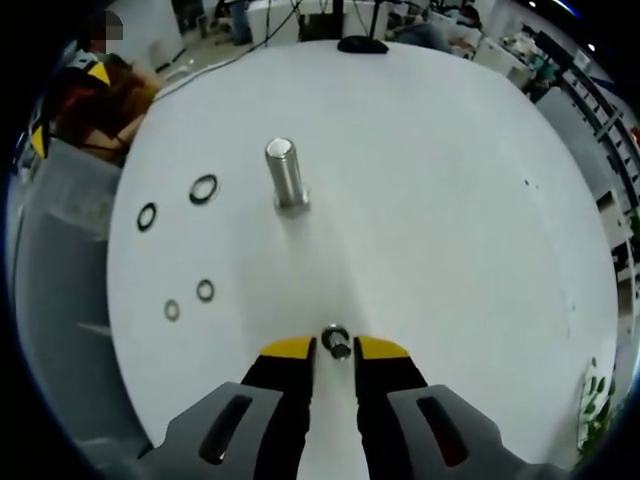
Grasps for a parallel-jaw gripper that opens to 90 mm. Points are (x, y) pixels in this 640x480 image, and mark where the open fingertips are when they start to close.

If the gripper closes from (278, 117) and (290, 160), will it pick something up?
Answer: No

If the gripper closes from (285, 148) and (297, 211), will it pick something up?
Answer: Yes

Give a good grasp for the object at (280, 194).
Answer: [[270, 191], [299, 162]]

